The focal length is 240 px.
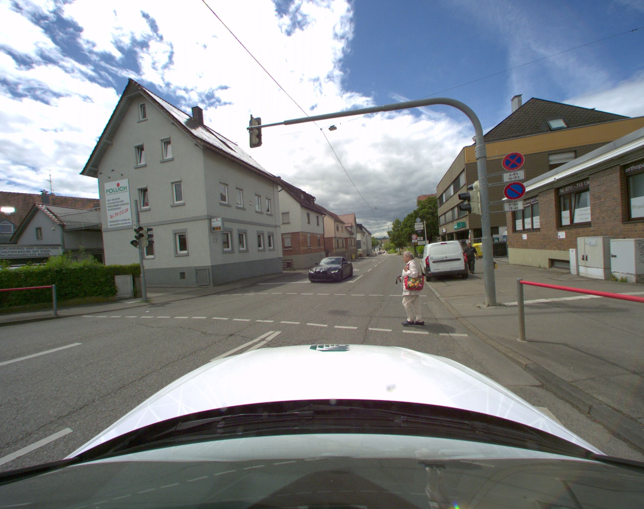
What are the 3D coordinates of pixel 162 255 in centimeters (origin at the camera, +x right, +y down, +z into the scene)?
(-1056, 17, 1547)

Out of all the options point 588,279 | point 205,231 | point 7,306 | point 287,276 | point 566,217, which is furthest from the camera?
point 287,276

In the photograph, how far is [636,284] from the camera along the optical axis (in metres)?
6.70

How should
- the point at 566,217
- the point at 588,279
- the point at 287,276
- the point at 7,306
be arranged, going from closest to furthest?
the point at 588,279 → the point at 7,306 → the point at 566,217 → the point at 287,276

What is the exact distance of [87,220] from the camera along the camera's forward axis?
684 inches

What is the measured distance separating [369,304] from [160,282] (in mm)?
14580

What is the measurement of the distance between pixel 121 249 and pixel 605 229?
25.1 meters

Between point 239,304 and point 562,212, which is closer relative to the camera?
point 239,304

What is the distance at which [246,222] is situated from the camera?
18067mm

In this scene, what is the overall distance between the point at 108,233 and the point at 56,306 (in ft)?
31.1

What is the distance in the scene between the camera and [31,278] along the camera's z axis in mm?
8982

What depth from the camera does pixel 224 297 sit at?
33.6ft

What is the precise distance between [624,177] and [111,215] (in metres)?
25.9

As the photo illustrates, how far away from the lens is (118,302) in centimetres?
1016

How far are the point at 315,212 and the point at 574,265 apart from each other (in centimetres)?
2737

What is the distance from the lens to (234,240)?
16639 millimetres

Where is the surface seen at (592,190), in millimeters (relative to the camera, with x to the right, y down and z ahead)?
(9625, -2220, 8721)

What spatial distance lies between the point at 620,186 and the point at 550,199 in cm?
353

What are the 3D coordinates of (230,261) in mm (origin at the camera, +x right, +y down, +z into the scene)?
(-6432, 535, 16111)

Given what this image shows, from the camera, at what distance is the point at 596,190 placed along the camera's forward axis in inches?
337

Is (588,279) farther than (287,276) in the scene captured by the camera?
No

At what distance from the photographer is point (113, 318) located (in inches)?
292

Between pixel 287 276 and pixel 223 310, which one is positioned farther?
pixel 287 276
